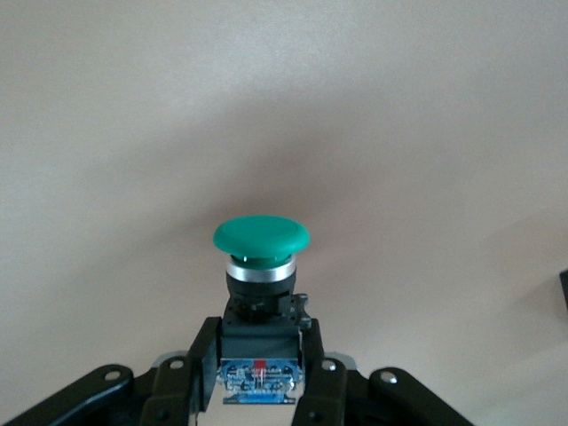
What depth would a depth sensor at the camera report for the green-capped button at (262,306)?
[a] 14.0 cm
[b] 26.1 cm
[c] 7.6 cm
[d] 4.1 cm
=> [a]
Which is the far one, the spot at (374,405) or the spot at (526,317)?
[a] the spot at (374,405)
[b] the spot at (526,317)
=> [b]
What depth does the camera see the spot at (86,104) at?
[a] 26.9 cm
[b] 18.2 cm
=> [a]
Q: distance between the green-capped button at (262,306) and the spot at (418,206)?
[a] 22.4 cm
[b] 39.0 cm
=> [a]
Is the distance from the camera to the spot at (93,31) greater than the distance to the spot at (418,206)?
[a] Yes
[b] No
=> [b]
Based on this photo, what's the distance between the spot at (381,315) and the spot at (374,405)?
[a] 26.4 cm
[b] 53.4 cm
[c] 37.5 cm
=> [a]
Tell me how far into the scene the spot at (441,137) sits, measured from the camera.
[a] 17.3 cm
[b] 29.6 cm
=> [b]
